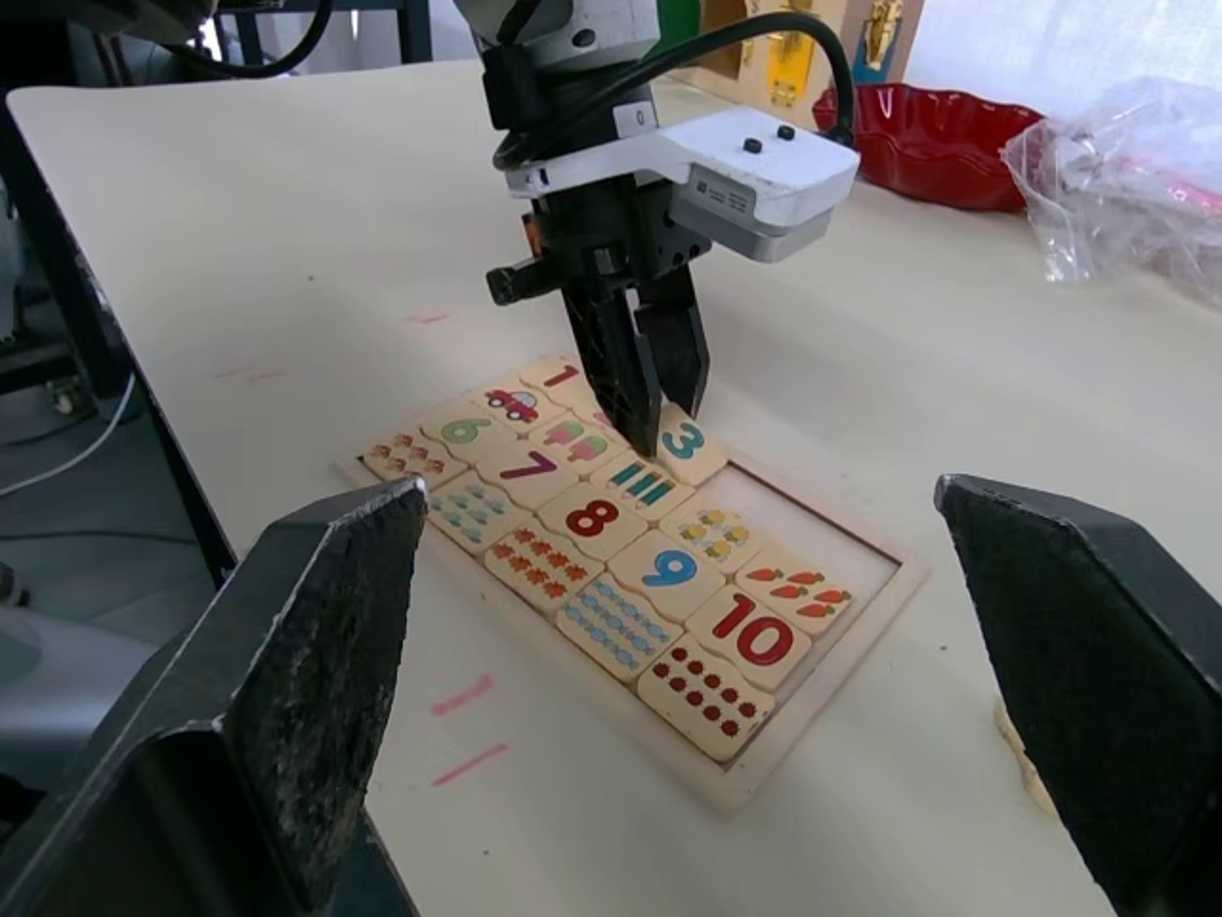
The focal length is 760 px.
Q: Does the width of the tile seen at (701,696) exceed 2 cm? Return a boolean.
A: true
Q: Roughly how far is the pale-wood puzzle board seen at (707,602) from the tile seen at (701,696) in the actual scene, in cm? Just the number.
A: 3.8
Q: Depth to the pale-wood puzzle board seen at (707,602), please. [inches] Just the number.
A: 10.3
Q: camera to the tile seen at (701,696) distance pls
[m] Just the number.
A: 0.231
